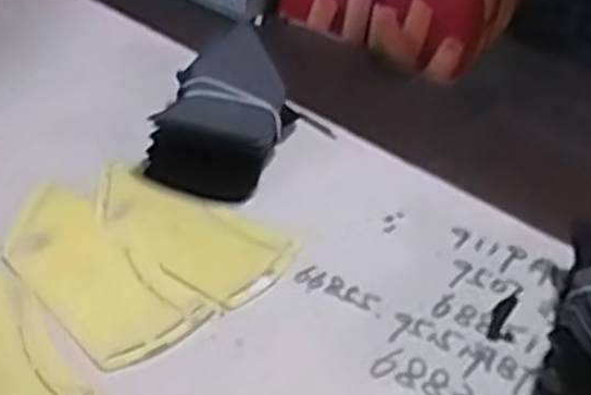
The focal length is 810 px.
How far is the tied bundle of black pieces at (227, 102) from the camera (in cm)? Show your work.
Edge pixels: (258, 26), (168, 186)
Real size ≈ 13.0 cm
Size in pixels = sqrt((258 - 168)^2 + (186 - 26)^2) = 184 px
Distance from the camera = focal length * real size / size in pixels = 810 * 13.0 / 184 = 57.2 cm
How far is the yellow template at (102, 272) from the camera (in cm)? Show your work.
Edge pixels: (24, 202), (179, 340)
Real size ≈ 12.1 cm
Size in pixels = sqrt((179 - 24)^2 + (340 - 202)^2) = 208 px
Distance from the camera = focal length * real size / size in pixels = 810 * 12.1 / 208 = 47.1 cm
